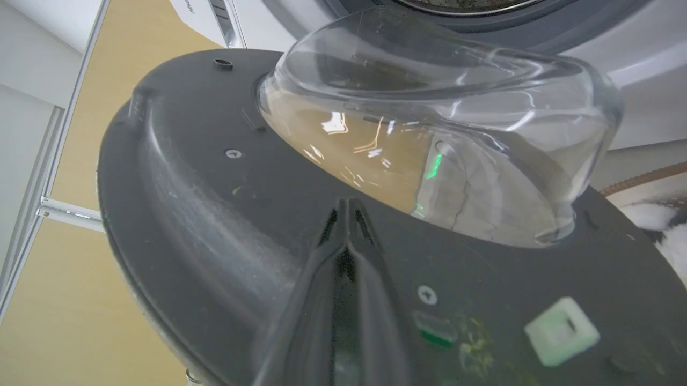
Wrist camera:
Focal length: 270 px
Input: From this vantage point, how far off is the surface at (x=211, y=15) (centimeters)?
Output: Depth: 41.1 cm.
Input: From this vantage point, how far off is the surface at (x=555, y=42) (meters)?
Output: About 0.295 m.
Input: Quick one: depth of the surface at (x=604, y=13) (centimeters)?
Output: Its depth is about 24.6 cm.
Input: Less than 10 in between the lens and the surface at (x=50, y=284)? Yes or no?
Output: no
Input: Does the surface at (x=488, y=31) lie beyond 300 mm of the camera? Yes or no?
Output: yes
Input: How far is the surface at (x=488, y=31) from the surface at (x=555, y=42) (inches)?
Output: 3.9 in or so.
